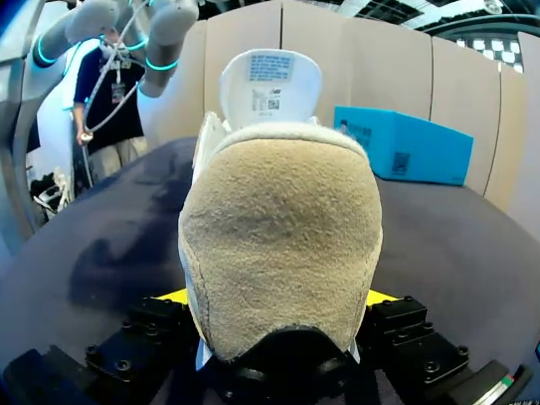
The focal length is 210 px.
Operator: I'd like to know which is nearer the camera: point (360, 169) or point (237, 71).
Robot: Point (360, 169)
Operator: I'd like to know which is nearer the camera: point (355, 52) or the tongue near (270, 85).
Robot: The tongue near (270, 85)
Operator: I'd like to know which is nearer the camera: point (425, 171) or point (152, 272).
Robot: Point (152, 272)
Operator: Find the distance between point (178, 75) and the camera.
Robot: 63 inches
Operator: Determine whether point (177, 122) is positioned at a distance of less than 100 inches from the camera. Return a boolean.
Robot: True
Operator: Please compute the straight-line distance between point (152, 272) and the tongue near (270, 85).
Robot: 7 inches
